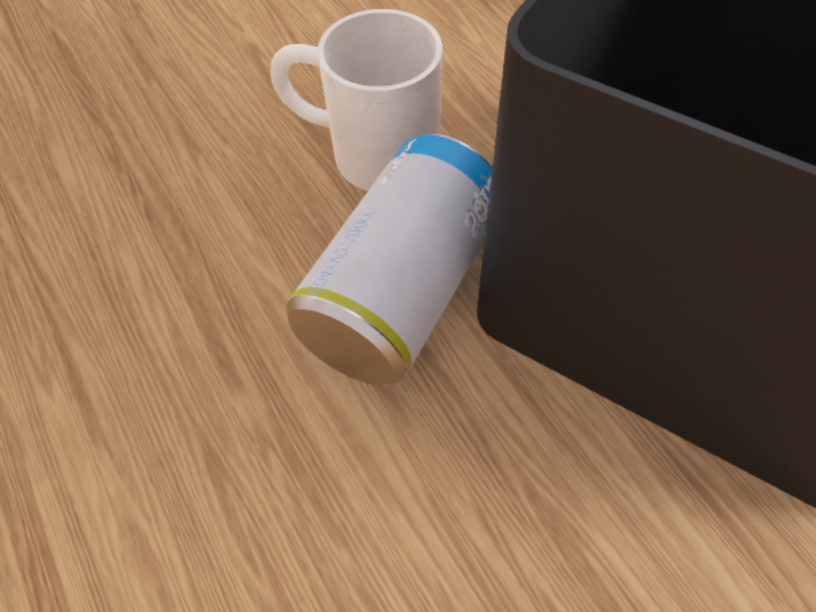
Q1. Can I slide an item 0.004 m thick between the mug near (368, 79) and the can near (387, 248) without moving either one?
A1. yes

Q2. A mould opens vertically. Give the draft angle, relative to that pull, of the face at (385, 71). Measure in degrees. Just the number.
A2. 0

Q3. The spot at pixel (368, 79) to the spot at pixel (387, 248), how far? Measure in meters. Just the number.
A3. 0.157

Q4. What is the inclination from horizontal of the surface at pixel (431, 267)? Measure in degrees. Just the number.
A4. 47

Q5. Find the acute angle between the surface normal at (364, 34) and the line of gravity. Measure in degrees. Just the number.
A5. 90

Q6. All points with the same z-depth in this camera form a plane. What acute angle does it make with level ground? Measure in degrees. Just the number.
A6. 32

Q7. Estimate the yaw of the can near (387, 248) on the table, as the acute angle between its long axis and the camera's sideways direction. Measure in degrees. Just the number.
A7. 62

